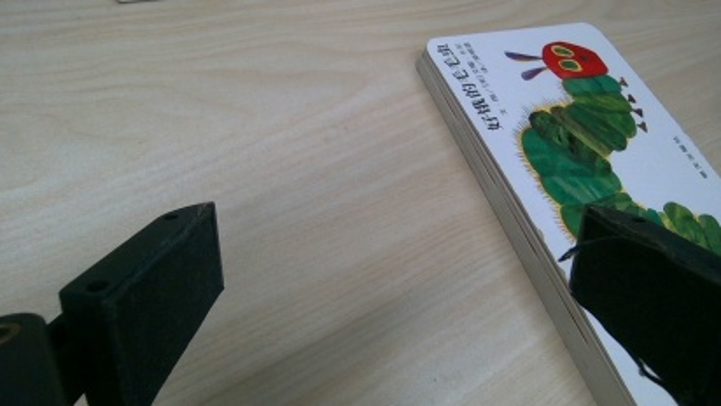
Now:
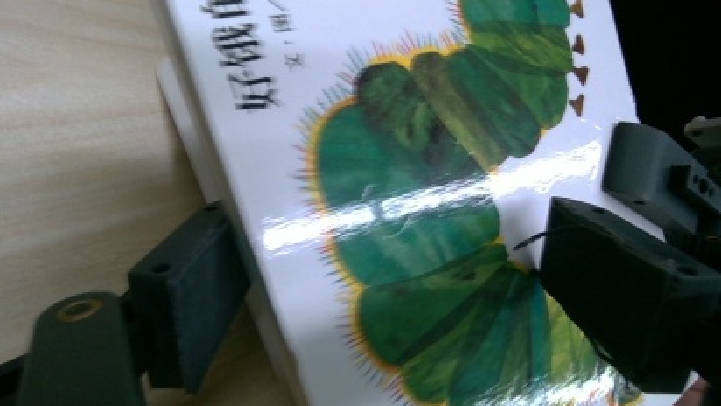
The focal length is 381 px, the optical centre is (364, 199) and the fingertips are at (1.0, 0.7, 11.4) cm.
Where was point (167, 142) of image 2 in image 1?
[430, 111]
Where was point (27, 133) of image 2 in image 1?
[374, 114]
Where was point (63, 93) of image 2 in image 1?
[380, 88]
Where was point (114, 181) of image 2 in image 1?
[418, 138]
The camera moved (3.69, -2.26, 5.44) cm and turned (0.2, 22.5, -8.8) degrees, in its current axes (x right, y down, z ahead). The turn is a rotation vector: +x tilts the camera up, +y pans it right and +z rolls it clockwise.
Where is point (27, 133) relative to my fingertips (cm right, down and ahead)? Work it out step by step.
In image 1: (374, 114)
Lens distortion: small
With the camera's turn undone = (374, 114) rotated by (-0.2, -22.5, 8.8) degrees = (233, 101)
Disparity in x = 233 - 27 = 206 px
Pixels from centre = 233 - 364 = -131 px
Depth = (focal length * move right - pixels from centre * move ahead) / disparity = (381 * 3.69 - (-131) * 5.44) / 206 = (1405.89 - (-712.64)) / 206 = 2118.53 / 206 = 10.3 cm
Right of the camera = (x - centre x) * depth / focal length = (27 - 364) * 10.3 / 381 = -9.1 cm
Down from the camera = (y - centre y) * depth / focal length = (133 - 199) * 10.3 / 381 = -1.8 cm
Offset = (right, down, depth) - fingertips = (-9.1, -1.8, 10.3) - (1.0, 0.7, 11.4) = (-10.1, -2.5, -1.1) cm
Between the fingers? no
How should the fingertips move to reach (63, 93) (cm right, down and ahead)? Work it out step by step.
In image 1: (380, 88)
Lens distortion: small
With the camera's turn undone = (380, 88) rotated by (-0.2, -22.5, 8.8) degrees = (244, 75)
Disparity in x = 244 - 63 = 181 px
Pixels from centre = 244 - 364 = -120 px
Depth = (focal length * move right - pixels from centre * move ahead) / disparity = (381 * 3.69 - (-120) * 5.44) / 181 = (1405.89 - (-652.8)) / 181 = 2058.69 / 181 = 11.4 cm
Right of the camera = (x - centre x) * depth / focal length = (63 - 364) * 11.4 / 381 = -9.0 cm
Down from the camera = (y - centre y) * depth / focal length = (93 - 199) * 11.4 / 381 = -3.2 cm
Offset = (right, down, depth) - fingertips = (-9.0, -3.2, 11.4) - (1.0, 0.7, 11.4) = (-10.0, -3.9, 0.0) cm
Between the fingers? no
